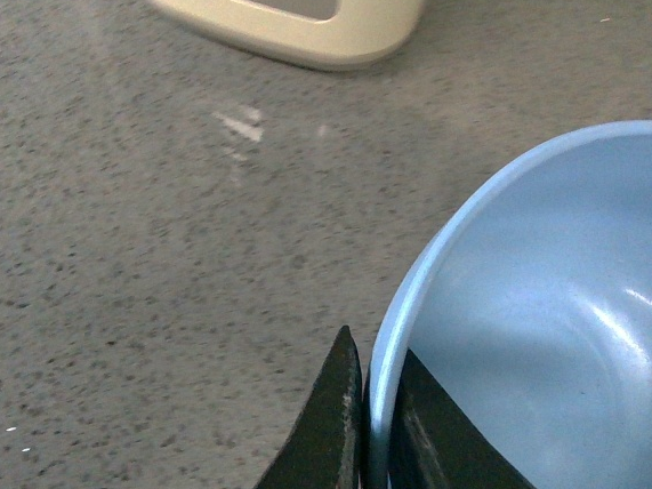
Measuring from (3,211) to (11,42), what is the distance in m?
0.099

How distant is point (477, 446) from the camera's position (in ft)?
0.217

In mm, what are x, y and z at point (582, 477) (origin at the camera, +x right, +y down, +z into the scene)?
(74, 67, 130)

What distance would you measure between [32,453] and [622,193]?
8.07 inches

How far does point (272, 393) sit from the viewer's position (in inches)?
6.89

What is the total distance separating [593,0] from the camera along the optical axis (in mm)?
291

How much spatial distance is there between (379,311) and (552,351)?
2.90 inches

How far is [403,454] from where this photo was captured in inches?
3.00

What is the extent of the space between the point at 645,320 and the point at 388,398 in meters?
0.101

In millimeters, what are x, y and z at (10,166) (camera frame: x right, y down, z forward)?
(-142, -35, 202)

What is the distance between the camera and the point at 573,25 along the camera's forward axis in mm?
280

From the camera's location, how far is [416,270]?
0.279ft

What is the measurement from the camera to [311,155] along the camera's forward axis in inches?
8.66

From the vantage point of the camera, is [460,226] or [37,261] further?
[37,261]

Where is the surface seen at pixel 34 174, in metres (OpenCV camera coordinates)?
(-0.130, -0.031, 0.201)

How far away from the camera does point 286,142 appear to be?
22.1 centimetres

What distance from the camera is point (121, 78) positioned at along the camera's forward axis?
0.227 m

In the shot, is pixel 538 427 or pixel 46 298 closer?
pixel 538 427

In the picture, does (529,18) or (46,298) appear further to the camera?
(529,18)

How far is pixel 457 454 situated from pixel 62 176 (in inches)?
8.01

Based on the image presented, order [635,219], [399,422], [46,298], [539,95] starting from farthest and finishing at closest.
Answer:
[539,95]
[46,298]
[635,219]
[399,422]

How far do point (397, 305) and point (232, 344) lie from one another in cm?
11.2

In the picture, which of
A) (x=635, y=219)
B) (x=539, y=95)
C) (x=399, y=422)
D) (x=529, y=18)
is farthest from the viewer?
(x=529, y=18)
